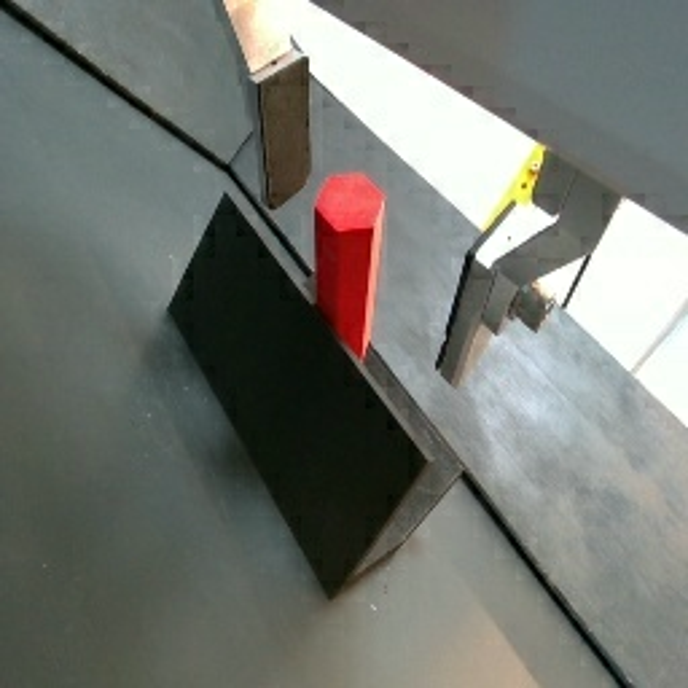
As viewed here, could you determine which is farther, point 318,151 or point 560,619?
point 318,151

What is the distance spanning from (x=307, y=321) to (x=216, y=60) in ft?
1.389

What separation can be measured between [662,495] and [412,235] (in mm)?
292

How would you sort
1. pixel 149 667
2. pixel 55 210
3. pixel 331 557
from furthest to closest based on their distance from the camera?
pixel 55 210
pixel 331 557
pixel 149 667

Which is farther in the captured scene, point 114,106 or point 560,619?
point 114,106

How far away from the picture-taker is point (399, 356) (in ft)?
1.297

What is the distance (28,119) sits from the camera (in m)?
0.219

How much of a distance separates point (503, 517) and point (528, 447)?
0.057m

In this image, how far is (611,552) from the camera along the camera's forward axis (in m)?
0.319

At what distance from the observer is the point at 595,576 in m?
0.310

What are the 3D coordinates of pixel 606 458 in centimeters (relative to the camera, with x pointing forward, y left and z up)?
(35.7, -23.1, -7.1)

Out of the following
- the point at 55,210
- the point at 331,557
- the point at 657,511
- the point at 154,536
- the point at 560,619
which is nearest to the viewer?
the point at 154,536

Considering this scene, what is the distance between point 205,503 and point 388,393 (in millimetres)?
114

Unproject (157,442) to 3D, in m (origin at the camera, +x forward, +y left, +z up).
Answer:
(0.130, 0.055, -0.022)

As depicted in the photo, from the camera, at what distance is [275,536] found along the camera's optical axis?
0.140 metres

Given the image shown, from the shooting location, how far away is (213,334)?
174 millimetres

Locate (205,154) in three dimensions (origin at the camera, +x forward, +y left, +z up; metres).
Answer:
(0.480, 0.149, 0.165)

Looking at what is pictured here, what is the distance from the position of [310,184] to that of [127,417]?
417mm

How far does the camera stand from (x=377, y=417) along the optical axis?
13.6 centimetres

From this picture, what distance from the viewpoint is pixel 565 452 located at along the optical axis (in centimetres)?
35.6

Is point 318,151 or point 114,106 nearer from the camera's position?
point 114,106

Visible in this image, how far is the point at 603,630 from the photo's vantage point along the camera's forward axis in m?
0.294

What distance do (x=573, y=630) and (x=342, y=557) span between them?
9.69 inches
